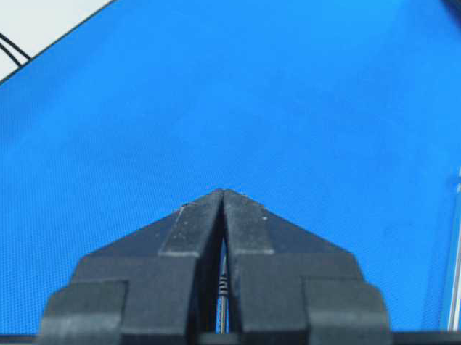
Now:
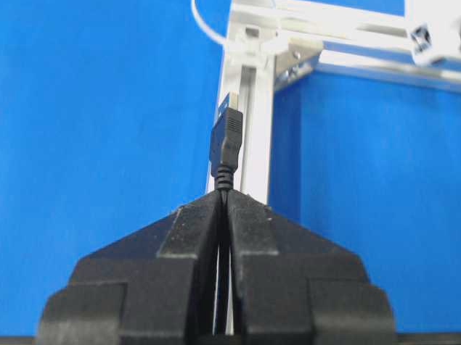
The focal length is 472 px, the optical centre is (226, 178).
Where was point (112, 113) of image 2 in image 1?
[370, 209]
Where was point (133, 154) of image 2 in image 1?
[386, 254]
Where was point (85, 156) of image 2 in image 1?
[344, 240]
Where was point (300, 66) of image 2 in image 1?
out of view
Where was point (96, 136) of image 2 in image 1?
[355, 225]
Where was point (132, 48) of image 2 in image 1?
[390, 159]
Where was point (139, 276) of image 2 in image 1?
on the gripper
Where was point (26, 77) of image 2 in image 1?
[299, 152]
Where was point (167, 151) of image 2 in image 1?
[418, 262]
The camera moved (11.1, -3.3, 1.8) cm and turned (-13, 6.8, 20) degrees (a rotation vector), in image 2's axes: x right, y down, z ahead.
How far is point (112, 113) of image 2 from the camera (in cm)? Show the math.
Match in image 1: (370, 209)
Lens distortion: small
Corrected for the turn = (370, 209) rotated by (13, -6.8, -20) degrees = (297, 62)
Disparity in x = 297 - 112 = 185 px
Pixels from centre = 297 - 226 = 71 px
Depth = (focal length · move right - pixels from centre · move ahead) / disparity = (472 · 11.1 - 71 · 1.8) / 185 = (5239.2 - 127.8) / 185 = 5111.4 / 185 = 27.6 cm
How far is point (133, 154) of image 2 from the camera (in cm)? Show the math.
Match in image 1: (386, 254)
Lens distortion: small
Corrected for the turn = (386, 254) rotated by (13, -6.8, -20) degrees = (324, 100)
Disparity in x = 324 - 133 = 191 px
Pixels from centre = 324 - 226 = 98 px
Depth = (focal length · move right - pixels from centre · move ahead) / disparity = (472 · 11.1 - 98 · 1.8) / 191 = (5239.2 - 176.4) / 191 = 5062.8 / 191 = 26.5 cm
